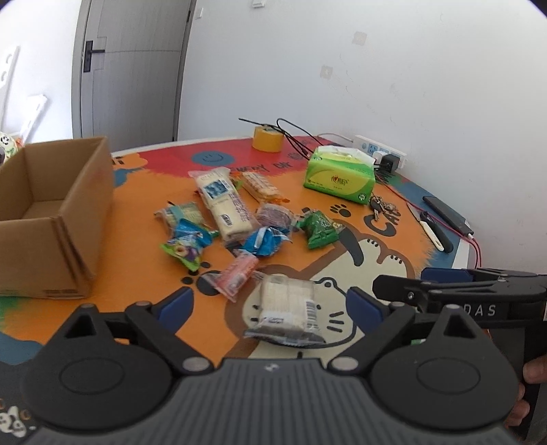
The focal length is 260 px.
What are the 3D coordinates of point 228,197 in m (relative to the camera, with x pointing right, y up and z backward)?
(-0.055, 0.042, -0.328)

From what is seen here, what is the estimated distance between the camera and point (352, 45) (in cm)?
72.6

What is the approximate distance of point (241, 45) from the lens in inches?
44.42

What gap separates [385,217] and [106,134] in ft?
6.328

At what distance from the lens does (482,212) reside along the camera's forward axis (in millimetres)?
584

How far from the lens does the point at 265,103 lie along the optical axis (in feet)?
3.737

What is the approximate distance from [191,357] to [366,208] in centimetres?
47.4

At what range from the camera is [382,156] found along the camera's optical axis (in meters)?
0.693

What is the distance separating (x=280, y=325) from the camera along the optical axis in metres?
0.200

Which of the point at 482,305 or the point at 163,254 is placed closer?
the point at 482,305

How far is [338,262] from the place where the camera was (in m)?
0.329

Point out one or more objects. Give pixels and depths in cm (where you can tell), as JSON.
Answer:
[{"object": "tape roll", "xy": [267, 138], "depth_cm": 61.5}, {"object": "long white cracker pack", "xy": [224, 202], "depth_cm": 32.3}, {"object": "green tissue pack", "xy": [338, 175], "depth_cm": 45.6}, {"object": "green bag", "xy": [320, 228], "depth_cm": 33.1}, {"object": "counter", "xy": [386, 260], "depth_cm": 35.3}, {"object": "cardboard box", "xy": [58, 212]}]

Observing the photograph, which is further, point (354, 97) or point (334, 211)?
point (354, 97)

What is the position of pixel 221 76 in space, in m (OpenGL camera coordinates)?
(-0.301, 0.928, -1.327)

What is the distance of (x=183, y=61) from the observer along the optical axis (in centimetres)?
158.7

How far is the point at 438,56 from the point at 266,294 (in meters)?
0.856

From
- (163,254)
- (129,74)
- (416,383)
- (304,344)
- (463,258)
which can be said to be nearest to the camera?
(416,383)

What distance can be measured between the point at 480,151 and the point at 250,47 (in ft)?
3.841
